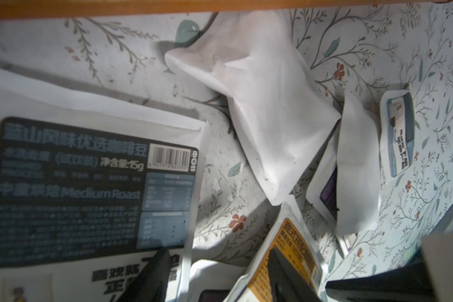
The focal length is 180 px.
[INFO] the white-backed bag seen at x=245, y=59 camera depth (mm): 99
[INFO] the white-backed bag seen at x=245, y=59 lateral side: right
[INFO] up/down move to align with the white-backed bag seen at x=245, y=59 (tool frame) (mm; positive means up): 89
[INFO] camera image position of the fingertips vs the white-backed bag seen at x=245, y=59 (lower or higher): lower
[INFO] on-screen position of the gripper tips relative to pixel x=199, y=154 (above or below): below
